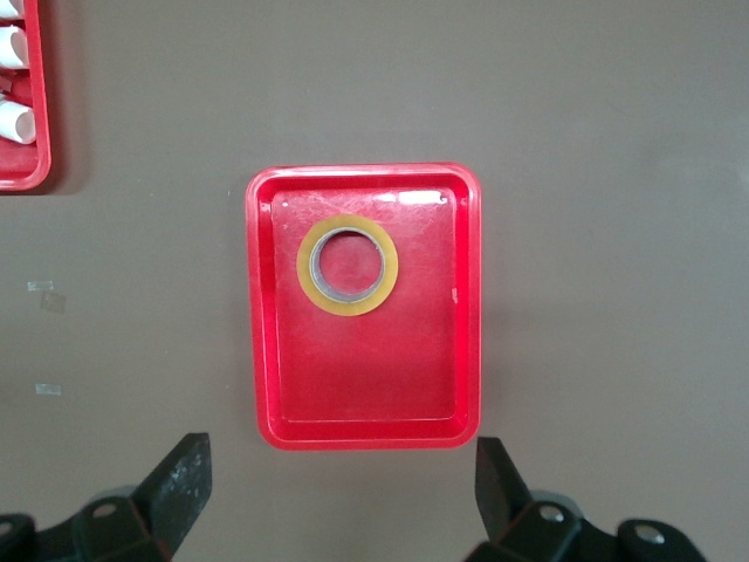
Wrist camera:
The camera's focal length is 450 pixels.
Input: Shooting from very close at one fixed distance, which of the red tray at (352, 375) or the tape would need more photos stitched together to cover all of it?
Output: the red tray
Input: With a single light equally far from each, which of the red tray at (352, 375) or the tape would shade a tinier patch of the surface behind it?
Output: the tape
